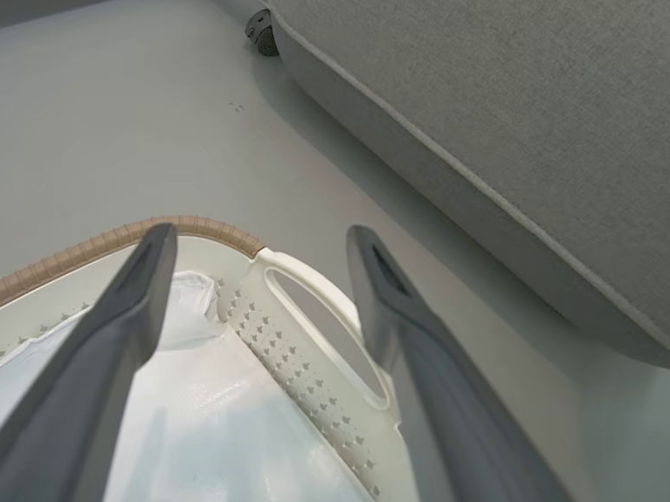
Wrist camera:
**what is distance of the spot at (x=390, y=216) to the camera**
Somewhere near 50.6 cm.

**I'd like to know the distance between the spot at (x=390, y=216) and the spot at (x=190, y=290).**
About 29.0 cm.

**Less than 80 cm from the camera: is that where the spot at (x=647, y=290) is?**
yes

